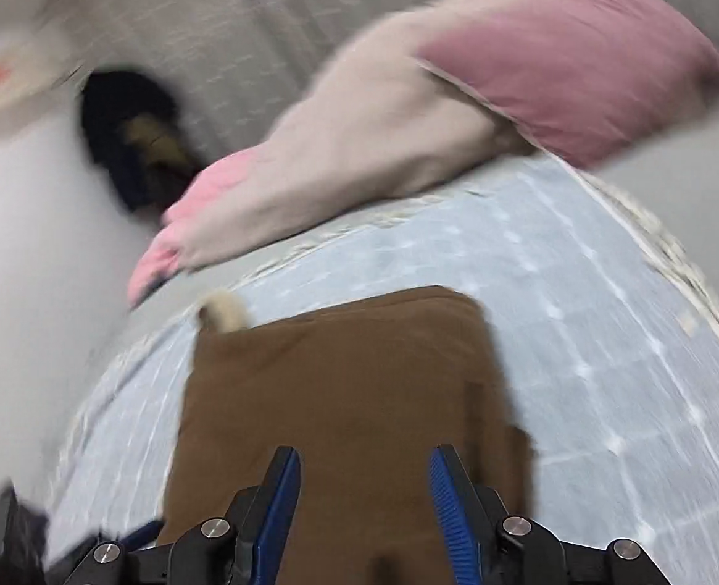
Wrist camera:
For this photo, is the spot at pixel (131, 110) or the spot at pixel (590, 574) closer to the camera?
Answer: The spot at pixel (590, 574).
I'd like to know the distance between the spot at pixel (131, 110) and the spot at pixel (502, 81). Answer in mm.
Answer: 2141 mm.
Which is closer to where the photo was taken from, the spot at pixel (617, 293) or the spot at pixel (582, 246)?
Answer: The spot at pixel (617, 293).
Where along the depth axis is the spot at pixel (669, 461), counting from the camera (mm)?
Answer: 156 mm.
Figure out the depth difference between the spot at pixel (502, 81) and the closer spot at pixel (577, 225)
Answer in mm.
Answer: 153 mm.
Distance, the spot at pixel (590, 574) to the spot at pixel (669, 461) (mm)?
Answer: 183 mm.
